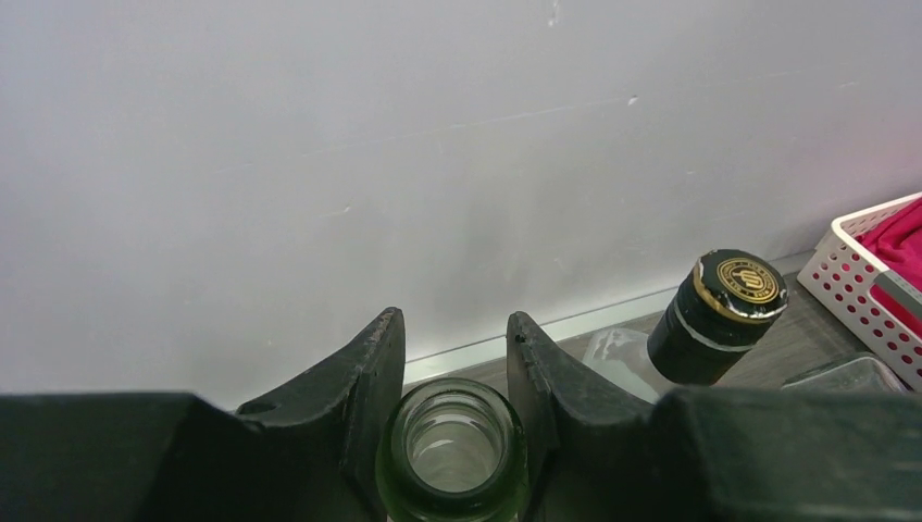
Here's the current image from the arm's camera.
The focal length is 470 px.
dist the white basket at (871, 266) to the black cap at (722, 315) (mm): 409
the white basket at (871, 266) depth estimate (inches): 17
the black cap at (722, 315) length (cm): 5
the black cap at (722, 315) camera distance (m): 0.14
